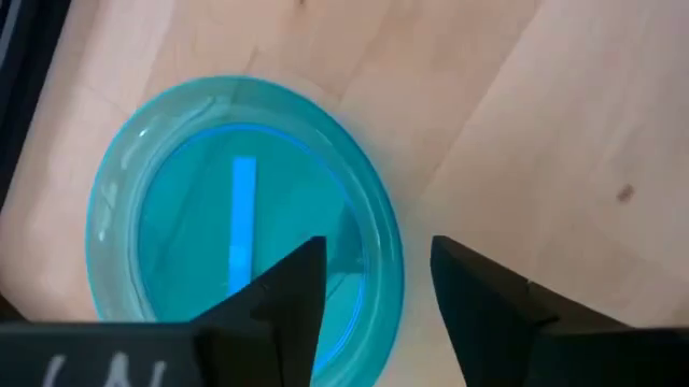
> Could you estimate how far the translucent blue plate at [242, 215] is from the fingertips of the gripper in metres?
0.071
